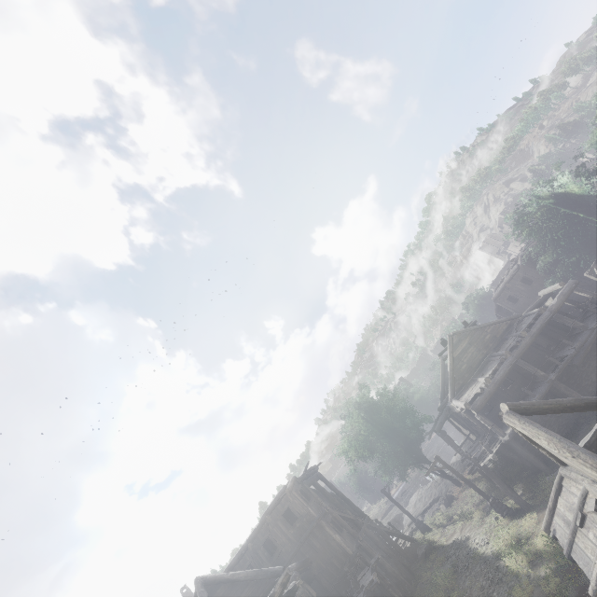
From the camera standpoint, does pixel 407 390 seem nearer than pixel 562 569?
No

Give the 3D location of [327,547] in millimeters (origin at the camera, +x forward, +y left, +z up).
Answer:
(19266, -1896, -16045)

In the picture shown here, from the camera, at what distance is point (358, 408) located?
110 ft

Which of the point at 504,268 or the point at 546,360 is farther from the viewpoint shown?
the point at 504,268

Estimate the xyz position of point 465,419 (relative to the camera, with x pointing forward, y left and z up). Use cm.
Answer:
(2392, -1342, -968)

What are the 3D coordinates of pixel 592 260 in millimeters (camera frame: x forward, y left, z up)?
(24781, -24433, 3136)

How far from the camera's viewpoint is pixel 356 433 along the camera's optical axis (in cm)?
3125

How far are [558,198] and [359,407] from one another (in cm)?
2646

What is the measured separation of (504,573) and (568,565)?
3577mm

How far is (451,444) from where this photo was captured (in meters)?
25.0

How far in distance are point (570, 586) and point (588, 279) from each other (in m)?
26.7

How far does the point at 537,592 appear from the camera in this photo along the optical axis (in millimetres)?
12000

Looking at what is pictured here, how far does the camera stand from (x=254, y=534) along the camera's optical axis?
20.9m

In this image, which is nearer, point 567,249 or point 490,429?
point 490,429

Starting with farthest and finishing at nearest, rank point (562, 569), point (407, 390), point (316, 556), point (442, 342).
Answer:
point (407, 390) > point (442, 342) > point (316, 556) > point (562, 569)

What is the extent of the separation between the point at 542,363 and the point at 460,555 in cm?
1376

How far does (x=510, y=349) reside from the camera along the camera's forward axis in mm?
22266

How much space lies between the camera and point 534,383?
20.6 metres

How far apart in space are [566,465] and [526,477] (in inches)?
404

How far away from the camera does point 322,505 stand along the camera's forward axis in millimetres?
21969

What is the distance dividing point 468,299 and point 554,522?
2732 inches

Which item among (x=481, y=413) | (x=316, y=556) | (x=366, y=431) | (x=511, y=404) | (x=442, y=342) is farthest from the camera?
(x=366, y=431)

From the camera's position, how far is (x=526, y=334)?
2038 centimetres
